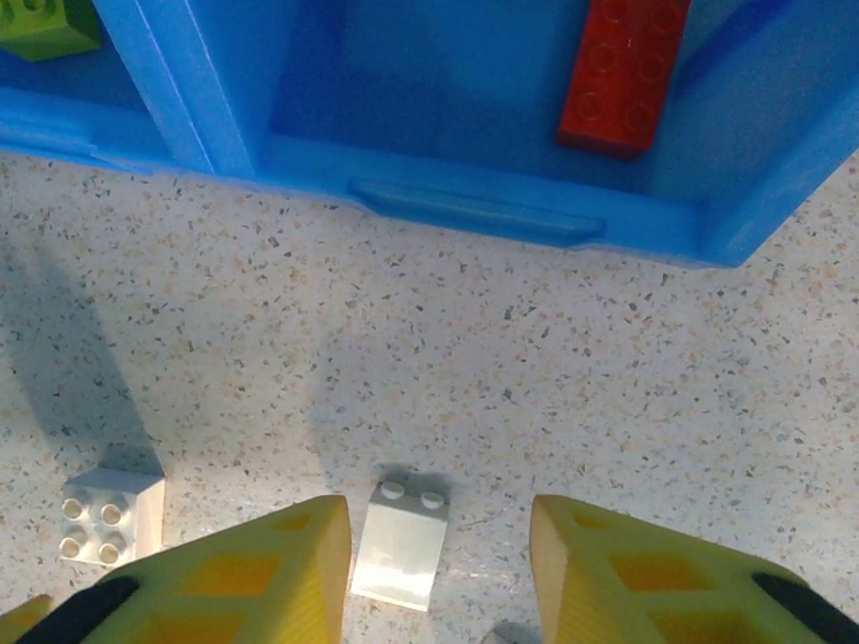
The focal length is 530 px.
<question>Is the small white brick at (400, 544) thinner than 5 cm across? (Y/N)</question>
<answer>Y</answer>
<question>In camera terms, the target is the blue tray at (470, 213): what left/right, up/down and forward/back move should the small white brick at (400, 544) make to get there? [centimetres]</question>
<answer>2.4 cm right / 11.7 cm up / 4.2 cm back</answer>
